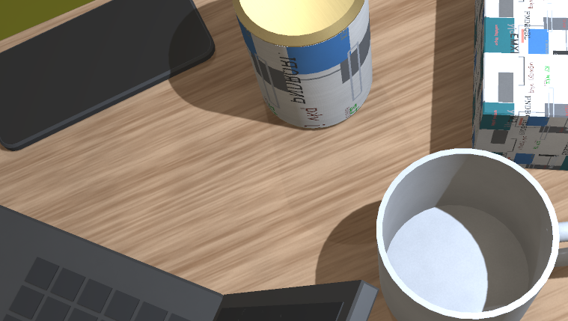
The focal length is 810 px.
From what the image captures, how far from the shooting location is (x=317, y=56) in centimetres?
43.4

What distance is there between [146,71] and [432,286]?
0.236m

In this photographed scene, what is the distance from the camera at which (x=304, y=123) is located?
509mm

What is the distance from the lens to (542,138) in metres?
0.450

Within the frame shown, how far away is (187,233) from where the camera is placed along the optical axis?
50.3cm

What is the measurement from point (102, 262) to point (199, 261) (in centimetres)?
5.9

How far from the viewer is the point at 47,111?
54.1 cm

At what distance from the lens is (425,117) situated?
20.19 inches

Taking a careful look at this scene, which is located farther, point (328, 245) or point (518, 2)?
point (328, 245)

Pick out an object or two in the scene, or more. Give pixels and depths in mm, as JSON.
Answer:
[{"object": "phone", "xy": [93, 62], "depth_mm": 552}, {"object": "can", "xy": [307, 43], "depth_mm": 421}]

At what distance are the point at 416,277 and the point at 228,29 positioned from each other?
8.47 inches

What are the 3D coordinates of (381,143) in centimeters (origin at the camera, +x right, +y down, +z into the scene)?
(6.1, -1.1, 51.0)

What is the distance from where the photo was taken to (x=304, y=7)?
42.6 cm

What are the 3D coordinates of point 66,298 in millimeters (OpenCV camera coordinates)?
(-130, 83, 483)

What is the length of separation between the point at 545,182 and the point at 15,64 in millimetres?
361

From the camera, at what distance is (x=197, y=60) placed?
1.783 ft
